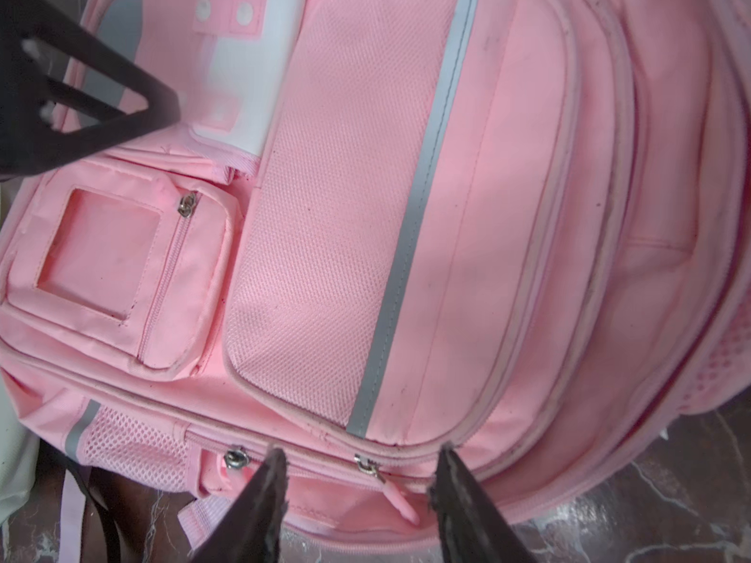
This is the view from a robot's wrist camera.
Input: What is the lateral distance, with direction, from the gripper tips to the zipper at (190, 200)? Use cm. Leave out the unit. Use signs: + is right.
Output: -10.5
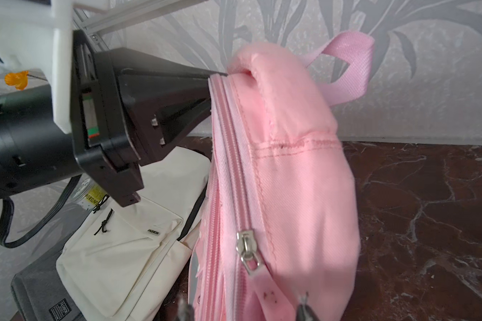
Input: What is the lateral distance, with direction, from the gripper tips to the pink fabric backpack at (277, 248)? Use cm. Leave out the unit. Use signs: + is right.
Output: 1.6
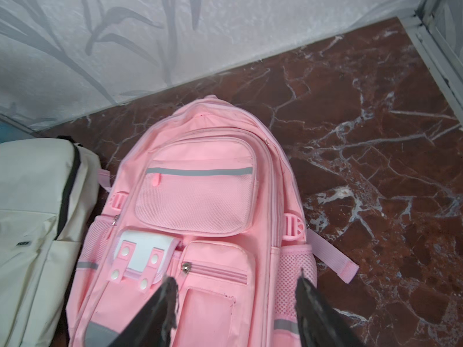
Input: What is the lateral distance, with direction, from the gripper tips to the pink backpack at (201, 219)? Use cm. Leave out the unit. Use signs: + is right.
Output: -5.2
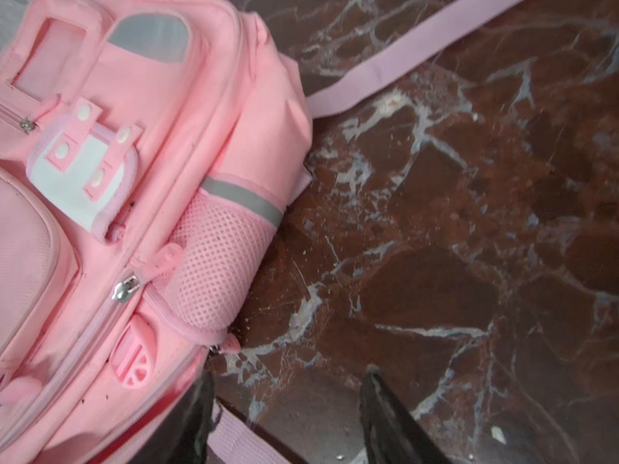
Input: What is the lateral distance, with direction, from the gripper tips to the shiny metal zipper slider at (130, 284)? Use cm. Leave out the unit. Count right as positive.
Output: -9.2
